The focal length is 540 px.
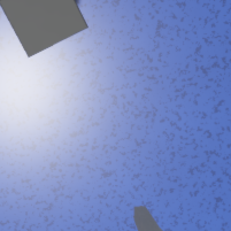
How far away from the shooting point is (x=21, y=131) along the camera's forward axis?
401 millimetres

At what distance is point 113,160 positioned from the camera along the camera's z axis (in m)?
0.43

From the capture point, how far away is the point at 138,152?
427mm

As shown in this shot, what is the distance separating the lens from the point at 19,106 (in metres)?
0.39

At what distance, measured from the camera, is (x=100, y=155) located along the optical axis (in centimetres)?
42.2
